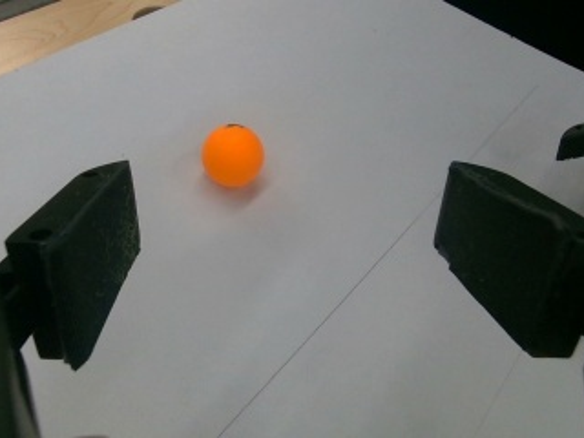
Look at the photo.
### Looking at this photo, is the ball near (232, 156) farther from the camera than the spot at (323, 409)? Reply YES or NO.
YES

